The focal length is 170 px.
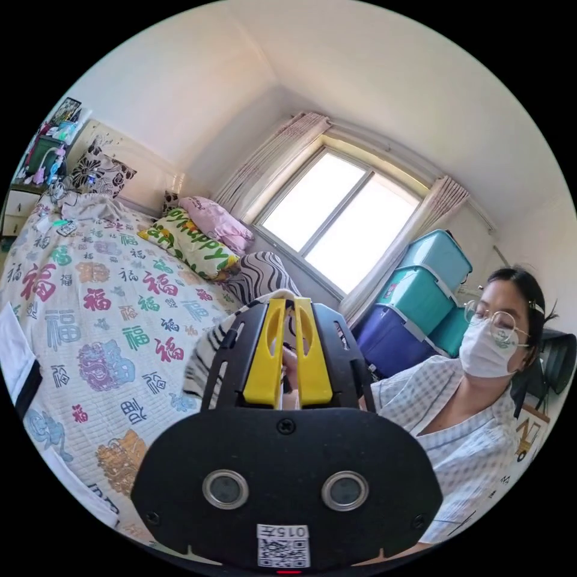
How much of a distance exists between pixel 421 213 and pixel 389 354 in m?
1.438

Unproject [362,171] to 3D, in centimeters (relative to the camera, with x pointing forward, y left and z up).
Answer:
(178.9, -95.2, 165.5)

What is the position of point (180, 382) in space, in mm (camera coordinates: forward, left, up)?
(504, 426, -334)

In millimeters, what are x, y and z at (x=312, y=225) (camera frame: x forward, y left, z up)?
(2016, -264, 872)

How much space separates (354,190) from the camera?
179.7 cm

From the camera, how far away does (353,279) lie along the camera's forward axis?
1841 mm

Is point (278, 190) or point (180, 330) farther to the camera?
point (278, 190)

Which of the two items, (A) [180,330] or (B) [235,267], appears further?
(B) [235,267]

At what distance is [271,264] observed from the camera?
4.898 ft

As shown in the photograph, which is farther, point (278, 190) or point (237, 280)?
point (278, 190)

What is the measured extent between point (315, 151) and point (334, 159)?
1.037ft

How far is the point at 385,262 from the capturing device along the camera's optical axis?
1392 millimetres

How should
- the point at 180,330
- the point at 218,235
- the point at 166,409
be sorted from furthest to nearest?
the point at 218,235
the point at 180,330
the point at 166,409

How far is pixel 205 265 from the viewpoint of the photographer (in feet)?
4.390

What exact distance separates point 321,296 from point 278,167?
1700 millimetres

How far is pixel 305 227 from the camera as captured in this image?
2.047 meters

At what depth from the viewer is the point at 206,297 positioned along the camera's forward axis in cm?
115.8

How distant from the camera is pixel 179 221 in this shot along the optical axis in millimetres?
1414

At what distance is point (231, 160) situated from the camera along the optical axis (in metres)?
1.929

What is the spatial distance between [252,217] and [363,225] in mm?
1470

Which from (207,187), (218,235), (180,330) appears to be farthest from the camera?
(207,187)

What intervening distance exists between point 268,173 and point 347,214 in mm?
1139

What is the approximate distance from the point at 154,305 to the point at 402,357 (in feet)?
4.849
